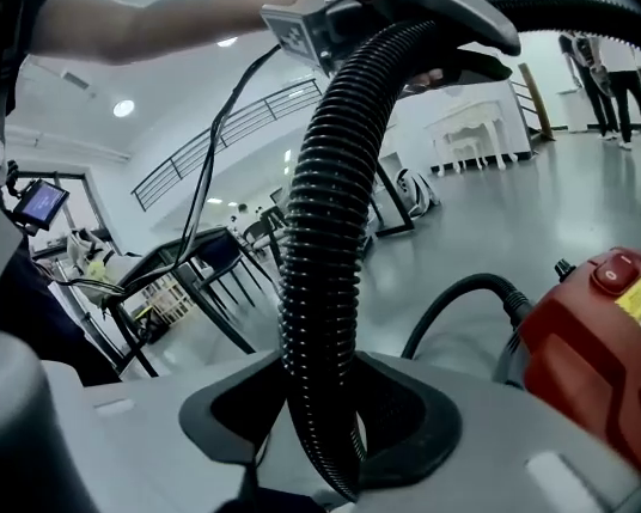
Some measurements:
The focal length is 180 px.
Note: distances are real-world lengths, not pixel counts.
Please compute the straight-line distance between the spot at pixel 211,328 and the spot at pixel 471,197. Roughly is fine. approximately 9 ft
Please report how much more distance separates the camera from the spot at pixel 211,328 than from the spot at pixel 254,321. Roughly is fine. approximately 1 ft
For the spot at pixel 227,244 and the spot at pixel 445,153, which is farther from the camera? the spot at pixel 445,153
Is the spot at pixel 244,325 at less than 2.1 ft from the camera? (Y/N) N
